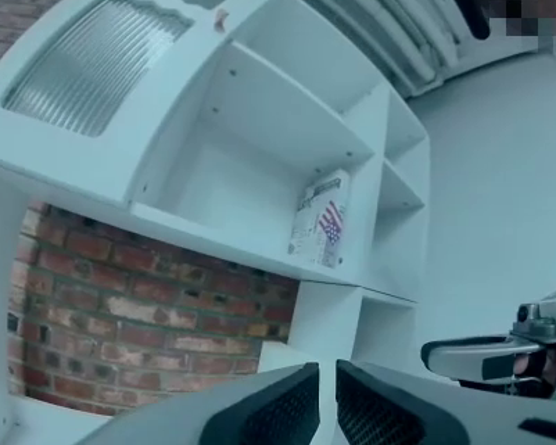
Seen from the camera, of the spot at pixel [301, 286] and the spot at pixel [135, 261] the further one is the spot at pixel [301, 286].
Ranking the spot at pixel [413, 189] and the spot at pixel [429, 103] by depth, the farther comes out as the spot at pixel [429, 103].
In camera coordinates, the spot at pixel [132, 241] has a depth of 18.0 inches.
From the camera's viewpoint, the closer of the spot at pixel [261, 173] and the spot at pixel [420, 112] is the spot at pixel [261, 173].
The distance separating the spot at pixel [261, 173] and the spot at pixel [132, 241] is roughly 14.0 inches.
